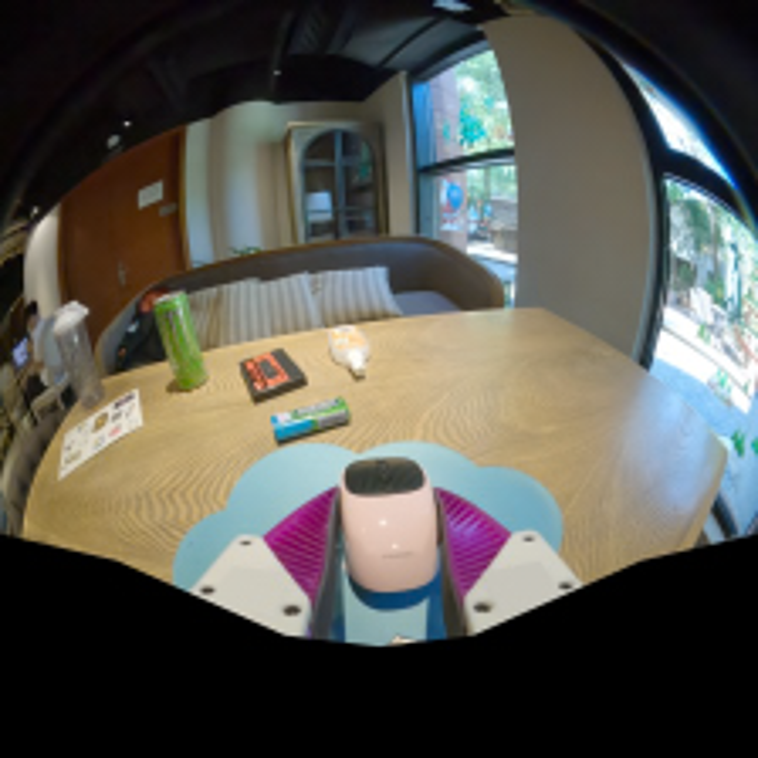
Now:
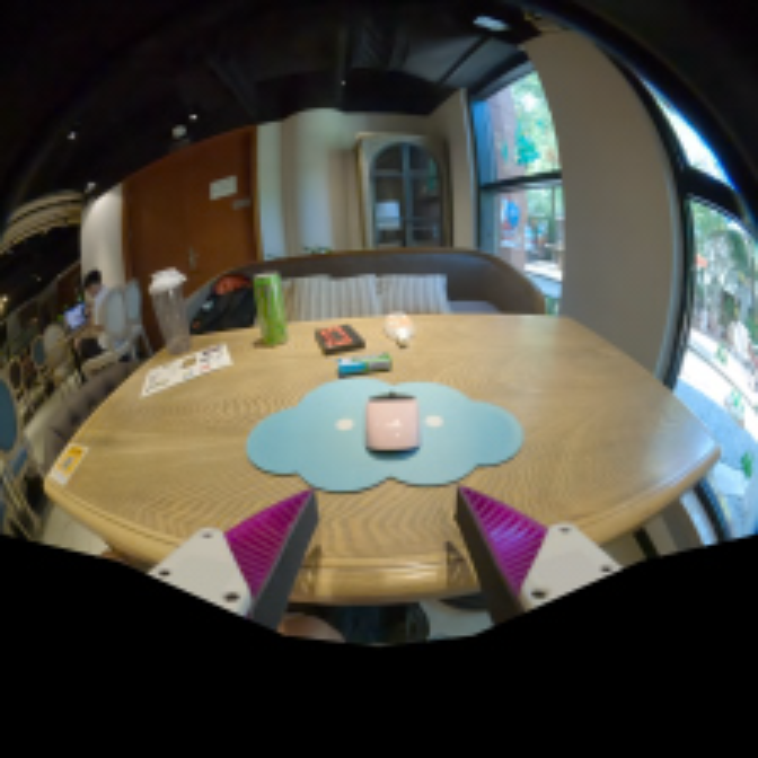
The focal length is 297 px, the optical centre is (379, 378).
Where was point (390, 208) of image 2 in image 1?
[322, 198]
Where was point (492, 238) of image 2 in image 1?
[431, 222]
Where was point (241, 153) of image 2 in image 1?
[169, 157]
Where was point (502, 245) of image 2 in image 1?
[443, 228]
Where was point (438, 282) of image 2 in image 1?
[379, 274]
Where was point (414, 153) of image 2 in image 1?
[347, 140]
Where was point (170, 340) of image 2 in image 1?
[82, 390]
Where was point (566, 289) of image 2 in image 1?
[522, 273]
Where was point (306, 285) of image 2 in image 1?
[233, 292]
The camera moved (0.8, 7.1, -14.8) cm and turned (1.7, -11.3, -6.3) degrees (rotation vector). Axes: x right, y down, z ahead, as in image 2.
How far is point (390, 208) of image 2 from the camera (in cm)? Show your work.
In image 1: (322, 198)
Lens distortion: too large to triangulate
Depth by eye ≈ 236.6 cm
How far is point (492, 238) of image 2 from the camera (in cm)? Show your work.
In image 1: (431, 222)
Lens distortion: too large to triangulate
Depth by eye ≈ 213.7 cm
